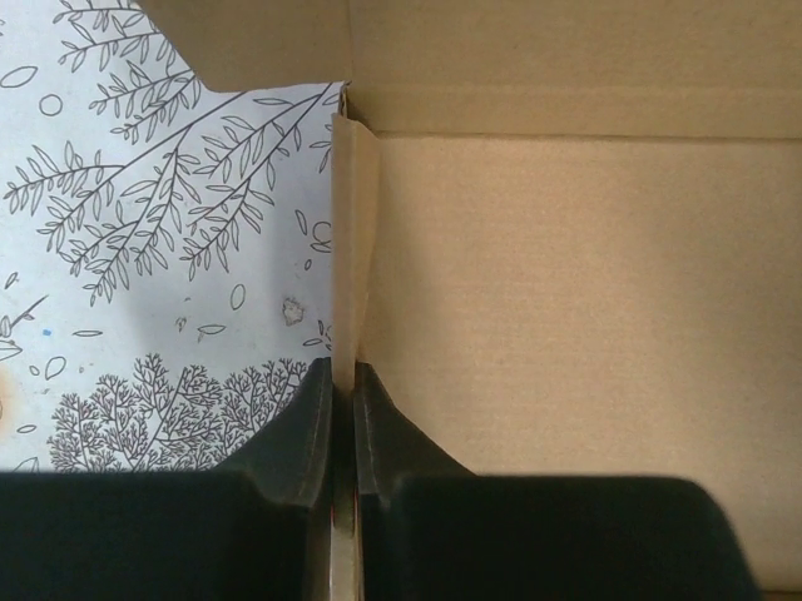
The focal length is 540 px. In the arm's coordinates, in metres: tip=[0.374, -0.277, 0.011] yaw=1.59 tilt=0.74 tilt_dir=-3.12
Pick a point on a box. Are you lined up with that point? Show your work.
Box: pixel (609, 174)
Spot straight below the gripper: (348, 370)
Gap right in the image ≈ 0.069 m
Gap up in the image ≈ 0.054 m
Image right, in the arm's axes = (cos(yaw), sin(yaw)) = (cos(1.59), sin(1.59)) = (-0.019, 1.000)
Image up, in the arm's axes = (-sin(yaw), cos(yaw)) = (-1.000, -0.019)
Move = gap right × image right + gap up × image up = 0.069 × (-0.019, 1.000) + 0.054 × (-1.000, -0.019) = (-0.055, 0.068) m
New position = tip + move = (0.374, -0.277) + (-0.055, 0.068) = (0.319, -0.209) m
Length of the move = √((-0.055)² + 0.068²) = 0.087 m
Lined up (within 0.02 m)? 0.087 ≥ 0.02, so no
